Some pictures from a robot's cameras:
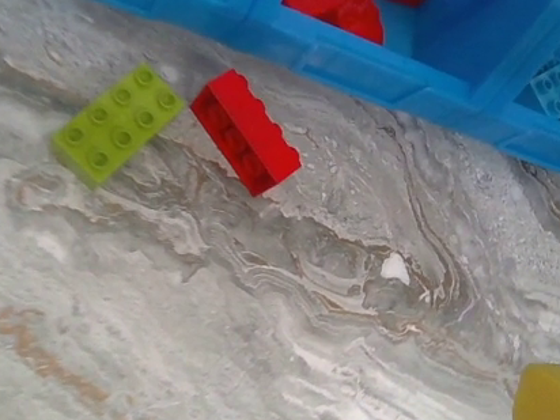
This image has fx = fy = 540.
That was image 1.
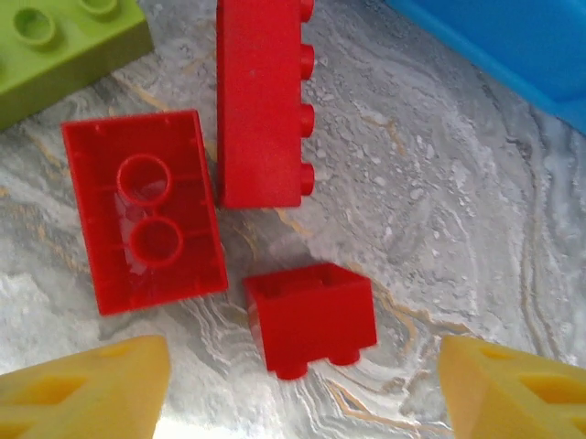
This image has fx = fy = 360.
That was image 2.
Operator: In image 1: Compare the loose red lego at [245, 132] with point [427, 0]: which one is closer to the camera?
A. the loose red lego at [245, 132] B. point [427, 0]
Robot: A.
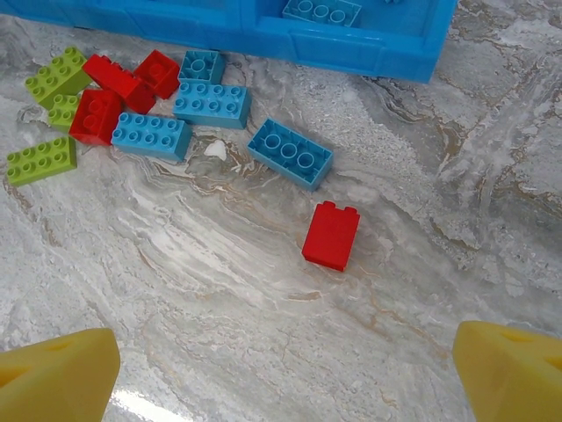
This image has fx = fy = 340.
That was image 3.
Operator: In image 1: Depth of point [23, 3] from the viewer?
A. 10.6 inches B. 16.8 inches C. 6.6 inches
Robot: A.
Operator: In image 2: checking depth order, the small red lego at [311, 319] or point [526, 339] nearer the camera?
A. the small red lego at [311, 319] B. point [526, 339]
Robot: A.
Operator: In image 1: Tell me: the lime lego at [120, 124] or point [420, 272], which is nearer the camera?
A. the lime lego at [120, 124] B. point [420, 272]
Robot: A.
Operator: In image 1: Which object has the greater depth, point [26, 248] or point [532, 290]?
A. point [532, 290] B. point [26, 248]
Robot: A.
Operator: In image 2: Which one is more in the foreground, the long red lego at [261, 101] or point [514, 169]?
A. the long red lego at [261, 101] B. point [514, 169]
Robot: A.
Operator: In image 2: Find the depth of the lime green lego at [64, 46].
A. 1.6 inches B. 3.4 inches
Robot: B.
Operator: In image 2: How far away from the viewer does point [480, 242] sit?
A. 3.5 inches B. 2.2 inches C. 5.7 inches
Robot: C.
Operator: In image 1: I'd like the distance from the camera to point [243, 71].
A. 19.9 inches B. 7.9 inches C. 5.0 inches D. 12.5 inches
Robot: D.
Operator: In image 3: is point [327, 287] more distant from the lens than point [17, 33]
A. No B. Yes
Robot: A.
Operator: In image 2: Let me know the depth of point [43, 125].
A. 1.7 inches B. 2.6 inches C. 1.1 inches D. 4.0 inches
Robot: D.
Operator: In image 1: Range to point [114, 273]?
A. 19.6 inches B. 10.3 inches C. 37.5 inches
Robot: B.
